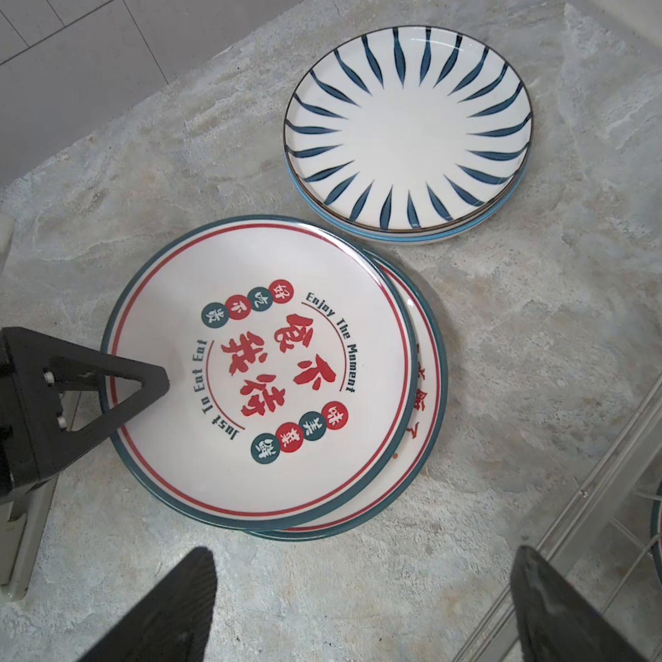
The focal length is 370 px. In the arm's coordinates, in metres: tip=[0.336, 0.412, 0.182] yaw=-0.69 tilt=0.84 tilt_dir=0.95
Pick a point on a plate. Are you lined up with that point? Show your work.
Plate: pixel (267, 315)
Spot straight below the gripper: (367, 534)
Error right in the picture ≈ -0.069 m
Error up in the picture ≈ 0.137 m
Picture right, in the arm's axes = (cos(yaw), sin(yaw)) = (cos(-0.69), sin(-0.69)) = (0.771, -0.637)
Picture up, in the arm's axes = (-sin(yaw), cos(yaw)) = (0.637, 0.771)
Move = error right × picture right + error up × picture up = -0.069 × (0.771, -0.637) + 0.137 × (0.637, 0.771) = (0.034, 0.150) m
Goal = tip + move = (0.336, 0.412) + (0.034, 0.150) = (0.370, 0.562) m
Distance to move = √(0.034² + 0.150²) = 0.154 m
Lined up (within 0.02 m)? 0.154 ≥ 0.02, so no
